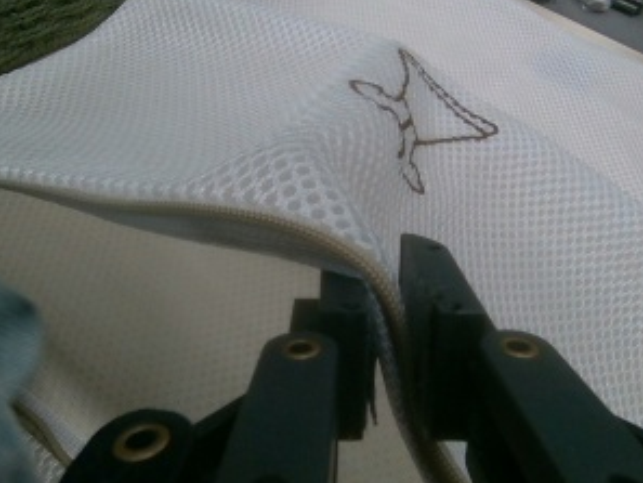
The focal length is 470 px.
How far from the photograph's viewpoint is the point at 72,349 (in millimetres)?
170

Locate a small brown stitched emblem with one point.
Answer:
[414, 115]

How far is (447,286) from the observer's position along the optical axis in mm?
80

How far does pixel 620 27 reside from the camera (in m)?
1.808

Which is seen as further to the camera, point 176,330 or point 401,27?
point 401,27

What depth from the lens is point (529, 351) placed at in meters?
0.068

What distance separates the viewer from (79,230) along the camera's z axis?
19.0cm

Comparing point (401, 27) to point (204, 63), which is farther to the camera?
point (401, 27)

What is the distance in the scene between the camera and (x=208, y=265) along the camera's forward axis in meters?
0.186

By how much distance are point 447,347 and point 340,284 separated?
0.075 ft

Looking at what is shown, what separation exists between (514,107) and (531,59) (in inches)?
2.38

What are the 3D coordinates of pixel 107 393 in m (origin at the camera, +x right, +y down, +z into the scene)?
(-0.074, 0.052, 0.164)

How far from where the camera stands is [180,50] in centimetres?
22.8

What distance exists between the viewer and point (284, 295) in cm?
18.1

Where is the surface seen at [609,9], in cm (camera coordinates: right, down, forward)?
(116.4, -93.7, 184.6)

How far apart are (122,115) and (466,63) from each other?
23.1 centimetres

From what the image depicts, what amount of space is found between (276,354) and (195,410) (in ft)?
0.357

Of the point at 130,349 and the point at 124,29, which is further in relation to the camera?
the point at 124,29
